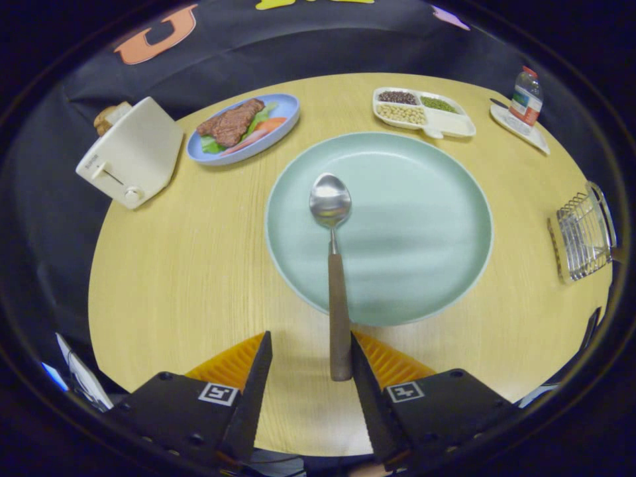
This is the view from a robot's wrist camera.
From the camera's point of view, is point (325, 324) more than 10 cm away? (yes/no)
Yes
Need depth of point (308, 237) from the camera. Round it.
Approximately 19 cm
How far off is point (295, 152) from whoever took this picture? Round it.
Approximately 26 cm
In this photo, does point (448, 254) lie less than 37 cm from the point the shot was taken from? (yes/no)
Yes
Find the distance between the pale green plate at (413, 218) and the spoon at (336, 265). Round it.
Approximately 9 cm
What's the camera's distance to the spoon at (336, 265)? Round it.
Approximately 16 cm
